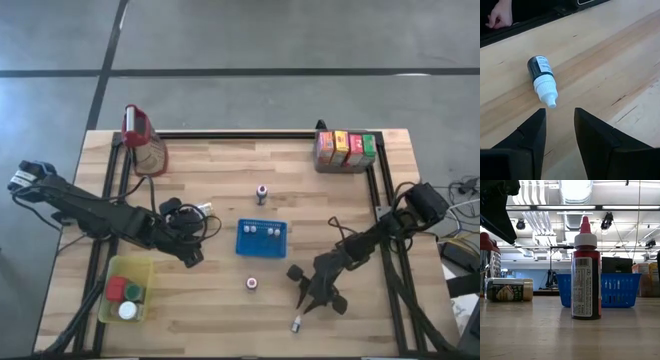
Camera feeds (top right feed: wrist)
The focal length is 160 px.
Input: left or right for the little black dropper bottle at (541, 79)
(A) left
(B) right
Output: A
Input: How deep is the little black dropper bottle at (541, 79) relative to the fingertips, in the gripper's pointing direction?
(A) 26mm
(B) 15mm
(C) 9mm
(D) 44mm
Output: A
